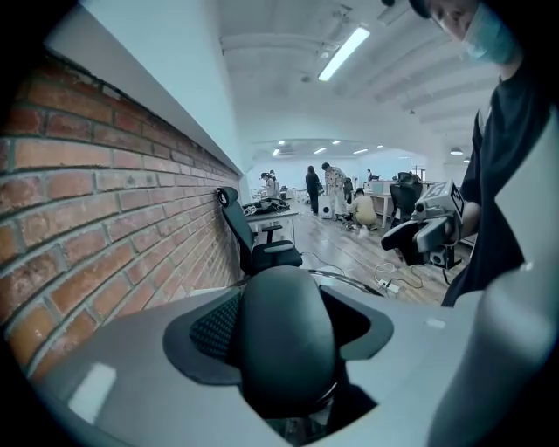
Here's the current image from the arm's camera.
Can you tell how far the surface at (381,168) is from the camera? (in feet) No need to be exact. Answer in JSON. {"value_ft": 12}
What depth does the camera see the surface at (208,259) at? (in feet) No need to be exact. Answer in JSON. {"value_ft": 2}
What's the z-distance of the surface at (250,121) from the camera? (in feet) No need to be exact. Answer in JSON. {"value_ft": 8}
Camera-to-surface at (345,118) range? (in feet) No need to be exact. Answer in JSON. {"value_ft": 8}
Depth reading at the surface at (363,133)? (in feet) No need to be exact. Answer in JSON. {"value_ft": 9}
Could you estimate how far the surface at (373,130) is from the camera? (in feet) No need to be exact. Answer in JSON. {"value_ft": 9}
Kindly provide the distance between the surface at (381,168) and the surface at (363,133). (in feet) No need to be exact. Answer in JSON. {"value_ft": 5}
